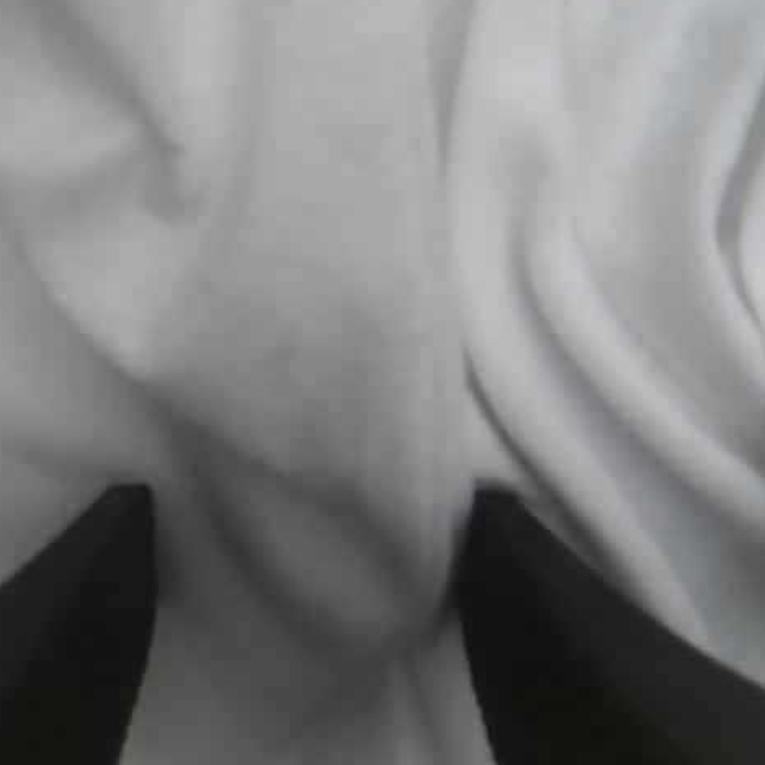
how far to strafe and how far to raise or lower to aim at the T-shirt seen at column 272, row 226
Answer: 5 mm to the left / 50 mm up
